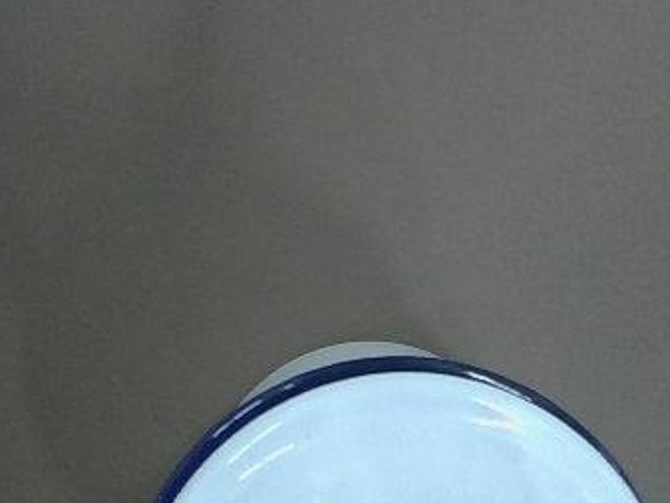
Operator: Can you tell how far the spot at pixel 502,215 is from the camera in cm? Roughly is fine.
Robot: 28 cm
Operator: What is the distance between the spot at pixel 500,48 and the spot at pixel 502,215, measured point to point in cm? Roughly is fine.
Robot: 5 cm
Operator: I'd like the distance from the camera to the spot at pixel 152,478. Use cm. Roughly is fine.
Robot: 28 cm
Operator: Work out how far the spot at pixel 181,370 is from the camera's viewpoint. Use cm. Roughly is fine.
Robot: 28 cm
Operator: I want to know how far the spot at pixel 34,112 is from the camera. Use cm. Roughly is fine.
Robot: 28 cm
Operator: In three-dimensional space, how far apart are the spot at pixel 472,134 and the spot at pixel 152,478 in cm? Roughly is fine.
Robot: 14 cm
Operator: How far into the scene is the spot at pixel 472,134, counting from the camera in cm? Roughly is fine.
Robot: 28 cm
